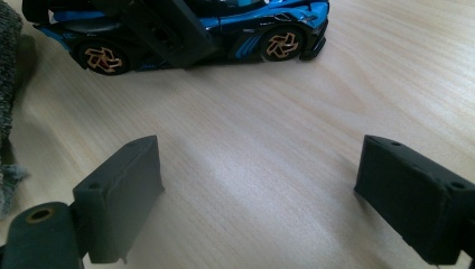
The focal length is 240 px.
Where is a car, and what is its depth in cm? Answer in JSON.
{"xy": [115, 43], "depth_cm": 11.4}
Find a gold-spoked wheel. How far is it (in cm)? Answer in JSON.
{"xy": [282, 42], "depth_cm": 12.4}
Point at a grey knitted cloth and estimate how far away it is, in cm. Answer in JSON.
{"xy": [12, 173], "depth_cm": 10.4}
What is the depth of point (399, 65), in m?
0.13
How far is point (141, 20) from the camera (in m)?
0.09
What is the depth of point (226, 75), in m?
0.13
